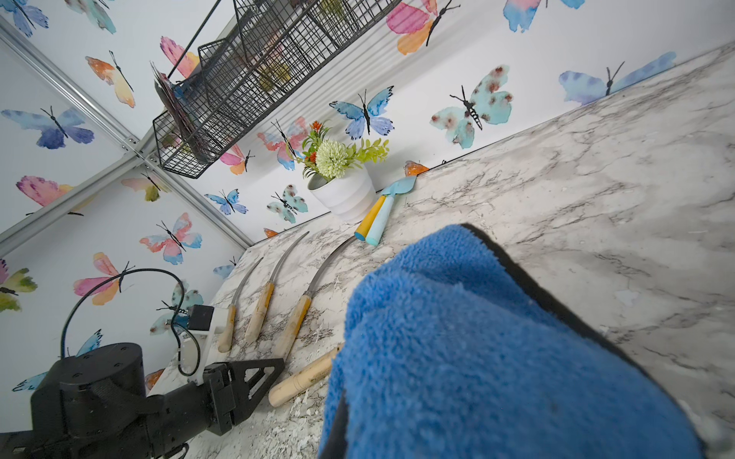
[INFO] depth reading for the spot at pixel x=177, y=293: 0.74m.
[INFO] the spot at pixel x=145, y=329 distance to camera: 0.66m.
[INFO] distance from camera to the spot at pixel x=307, y=44: 0.45m.
[INFO] the spot at pixel x=149, y=201 depth from viewpoint: 0.73m.
[INFO] the spot at pixel x=130, y=245 observed depth: 0.68m.
